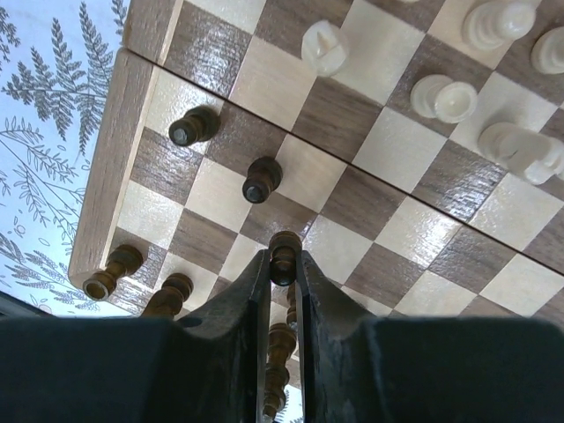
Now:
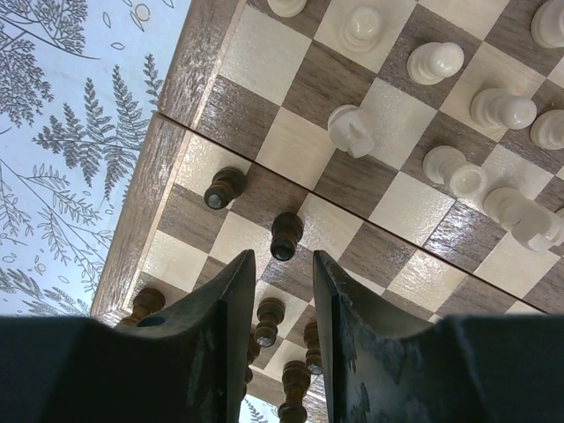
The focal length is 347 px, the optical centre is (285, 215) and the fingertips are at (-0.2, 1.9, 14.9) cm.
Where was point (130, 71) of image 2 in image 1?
[98, 9]
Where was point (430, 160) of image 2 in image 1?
[417, 91]
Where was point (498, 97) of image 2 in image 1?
[491, 5]
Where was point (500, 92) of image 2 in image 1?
[495, 3]
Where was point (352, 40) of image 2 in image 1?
out of view
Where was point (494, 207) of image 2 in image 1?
[490, 143]
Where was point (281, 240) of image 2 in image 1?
[253, 180]
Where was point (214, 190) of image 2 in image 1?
[180, 124]
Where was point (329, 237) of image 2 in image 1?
[310, 184]
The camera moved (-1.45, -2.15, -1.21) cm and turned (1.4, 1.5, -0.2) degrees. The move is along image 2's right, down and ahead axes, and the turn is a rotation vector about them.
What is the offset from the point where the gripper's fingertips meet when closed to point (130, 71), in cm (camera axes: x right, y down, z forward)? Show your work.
In image 1: (98, 9)
Lens distortion: small
Without the rotation = (98, 9) rotated by (-1.4, -1.5, 0.2) degrees = (90, 17)
Parallax in y = 17 - 71 = -54 px
Pixels from centre = 17 - 215 = -198 px
Depth = (focal length × move down - pixels from centre × move ahead) / parallax = (347 × (-2.15) - (-198) × (-1.21)) / (-54) = (-746.05 - 239.58) / (-54) = -985.63 / (-54) = 18.3 cm
Right of the camera ≈ -8.3 cm
Down from the camera ≈ -7.7 cm
Offset = (right, down, depth) - fingertips = (-8.3, -7.7, 18.3) - (-0.2, 1.9, 14.9) = (-8.1, -9.6, 3.4) cm
If I closed now, would that point be between the fingertips? no
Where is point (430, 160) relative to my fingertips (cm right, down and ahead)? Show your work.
In image 1: (417, 91)
Lens distortion: small
Without the rotation = (417, 91) rotated by (-1.4, -1.5, 0.2) degrees = (406, 102)
Parallax in y = 102 - 160 = -58 px
Pixels from centre = 102 - 215 = -113 px
Depth = (focal length × move down - pixels from centre × move ahead) / parallax = (347 × (-2.15) - (-113) × (-1.21)) / (-58) = (-746.05 - 136.73) / (-58) = -882.78 / (-58) = 15.2 cm
Right of the camera = (x - centre x) × depth / focal length = (430 - 285) × 15.2 / 347 = 6.4 cm
Down from the camera = (y - centre y) × depth / focal length = (160 - 215) × 15.2 / 347 = -2.4 cm
Offset = (right, down, depth) - fingertips = (6.4, -2.4, 15.2) - (-0.2, 1.9, 14.9) = (6.6, -4.3, 0.3) cm
If I closed now, would that point be between the fingertips? no
